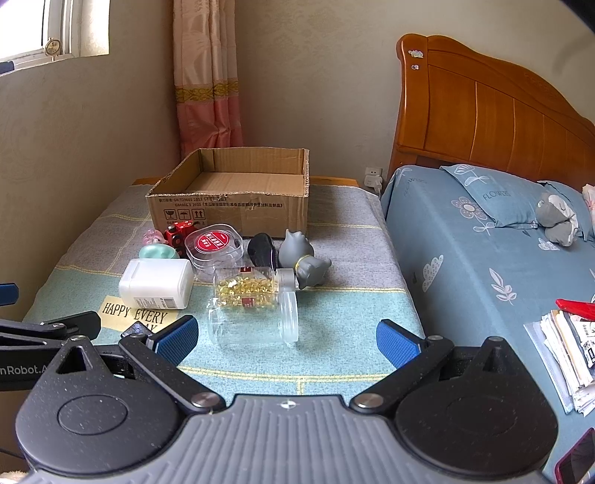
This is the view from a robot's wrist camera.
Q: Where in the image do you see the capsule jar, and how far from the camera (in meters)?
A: (247, 289), 0.310 m
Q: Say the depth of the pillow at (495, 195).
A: Roughly 0.764 m
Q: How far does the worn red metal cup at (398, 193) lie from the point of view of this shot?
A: Not visible
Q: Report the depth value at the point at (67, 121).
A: Roughly 0.393 m
